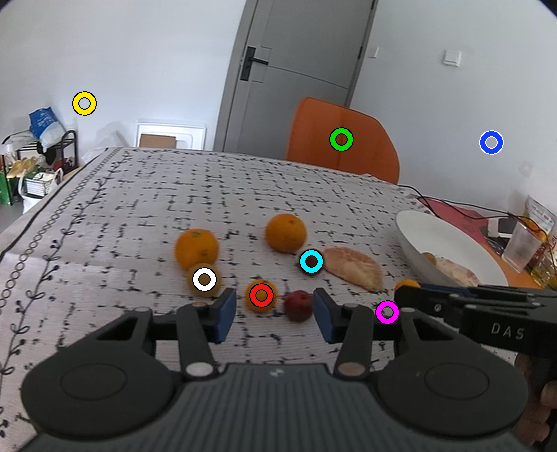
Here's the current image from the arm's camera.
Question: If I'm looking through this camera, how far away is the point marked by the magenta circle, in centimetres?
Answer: Approx. 22.3 centimeters

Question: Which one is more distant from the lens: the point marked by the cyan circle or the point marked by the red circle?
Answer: The point marked by the cyan circle

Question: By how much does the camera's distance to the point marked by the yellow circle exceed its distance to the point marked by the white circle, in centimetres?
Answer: Approx. 100.7 centimeters

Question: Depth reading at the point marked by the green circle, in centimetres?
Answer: Approx. 84.3 centimeters

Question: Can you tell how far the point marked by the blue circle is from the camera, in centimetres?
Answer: Approx. 69.9 centimeters

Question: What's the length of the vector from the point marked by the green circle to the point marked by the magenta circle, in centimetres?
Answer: Approx. 74.8 centimeters

